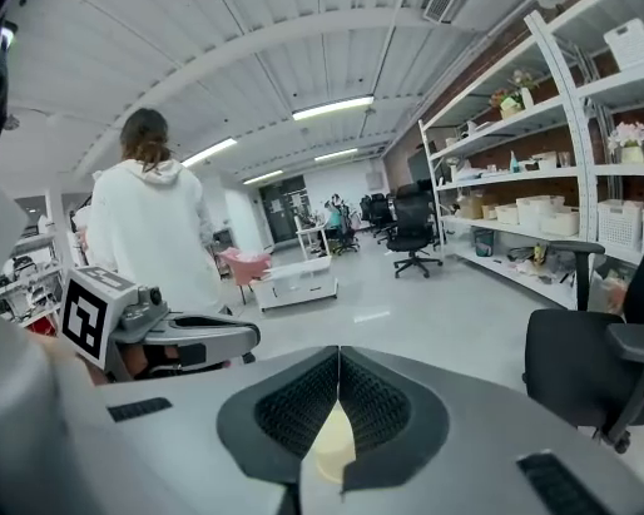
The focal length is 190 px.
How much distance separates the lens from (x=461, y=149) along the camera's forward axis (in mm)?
1610

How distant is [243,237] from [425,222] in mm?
4861

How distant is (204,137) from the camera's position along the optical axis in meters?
2.800

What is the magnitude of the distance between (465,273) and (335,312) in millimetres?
1579

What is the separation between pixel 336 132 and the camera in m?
4.168

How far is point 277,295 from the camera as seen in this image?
7.495 ft

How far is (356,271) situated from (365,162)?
372.4 cm

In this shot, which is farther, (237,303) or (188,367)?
(237,303)

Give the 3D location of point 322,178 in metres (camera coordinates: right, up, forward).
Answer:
(-0.010, 2.304, 5.239)

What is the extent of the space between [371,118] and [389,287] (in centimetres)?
393.3

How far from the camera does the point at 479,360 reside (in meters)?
0.814

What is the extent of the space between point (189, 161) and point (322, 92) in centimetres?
244.1

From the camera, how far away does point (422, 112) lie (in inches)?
108.72

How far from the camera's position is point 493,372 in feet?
2.280

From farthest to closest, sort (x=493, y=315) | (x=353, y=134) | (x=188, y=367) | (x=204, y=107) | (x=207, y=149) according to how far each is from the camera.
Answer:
(x=353, y=134)
(x=207, y=149)
(x=204, y=107)
(x=493, y=315)
(x=188, y=367)

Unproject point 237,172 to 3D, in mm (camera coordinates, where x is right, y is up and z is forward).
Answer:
(-2640, 2593, 5316)

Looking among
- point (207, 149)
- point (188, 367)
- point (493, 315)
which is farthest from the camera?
point (207, 149)

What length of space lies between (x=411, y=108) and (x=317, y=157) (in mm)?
2685

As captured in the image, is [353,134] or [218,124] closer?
[218,124]

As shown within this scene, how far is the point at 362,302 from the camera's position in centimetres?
197.7

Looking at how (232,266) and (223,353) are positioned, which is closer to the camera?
(223,353)

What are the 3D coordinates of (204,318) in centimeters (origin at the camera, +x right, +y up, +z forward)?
(-13.9, -7.2, 20.1)

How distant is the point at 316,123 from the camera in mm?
3509
